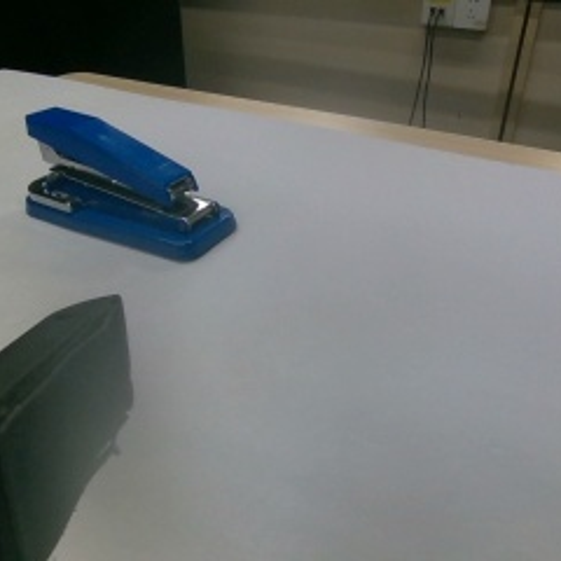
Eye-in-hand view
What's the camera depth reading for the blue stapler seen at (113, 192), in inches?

11.4 in or so.

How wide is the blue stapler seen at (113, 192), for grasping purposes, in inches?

Around 2.2 in, I'd say.

